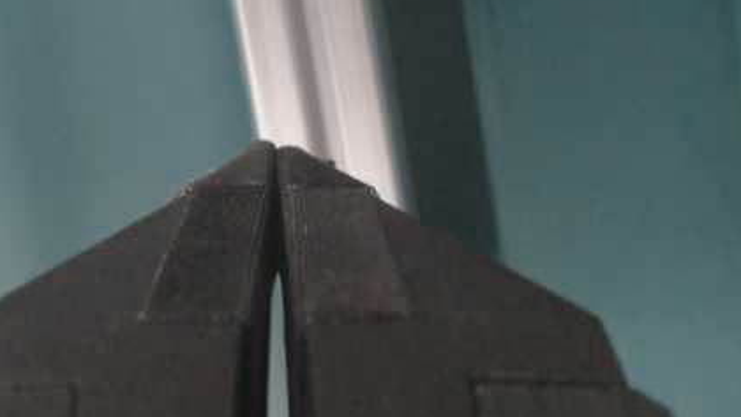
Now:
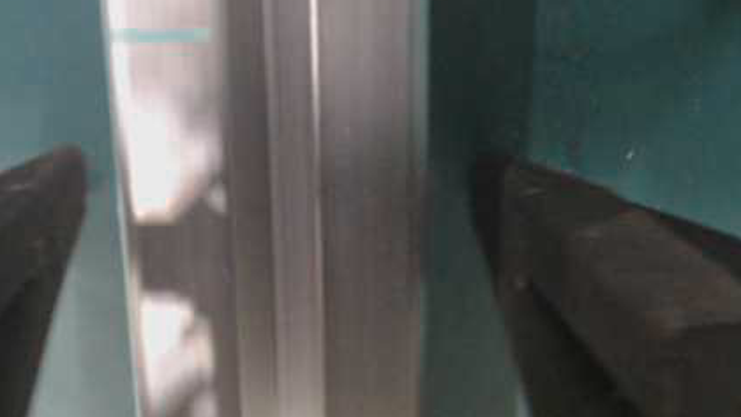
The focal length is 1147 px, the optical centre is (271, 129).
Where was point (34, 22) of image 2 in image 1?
out of view
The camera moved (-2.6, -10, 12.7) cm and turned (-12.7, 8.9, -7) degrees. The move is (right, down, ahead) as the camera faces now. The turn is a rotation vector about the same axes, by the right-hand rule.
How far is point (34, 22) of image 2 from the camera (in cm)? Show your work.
In image 1: out of view, so can't triangulate
Estimated depth ≈ 16.4 cm
